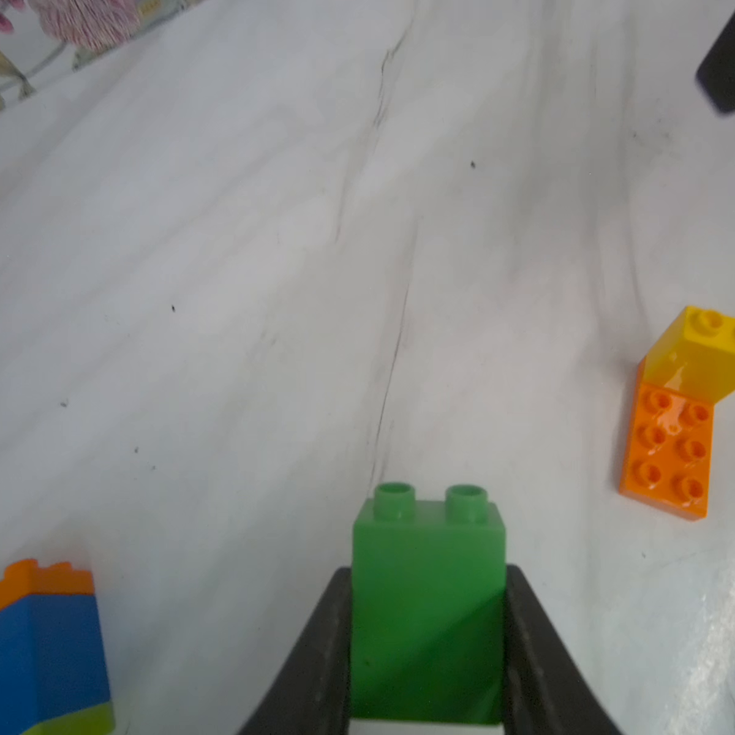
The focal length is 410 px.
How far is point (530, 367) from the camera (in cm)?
20.7
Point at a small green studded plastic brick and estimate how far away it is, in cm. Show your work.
Position in the image: (427, 547)
Edges: (352, 601), (502, 605)
Span in pixels = √((502 − 352)² + (605 − 601)²) = 150 px
True span ≈ 3.0 cm
Depth = focal length × true span ÷ span in pixels = 410 × 3.0 ÷ 150 = 8.2 cm
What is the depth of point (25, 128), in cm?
32.5
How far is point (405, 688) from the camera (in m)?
0.08
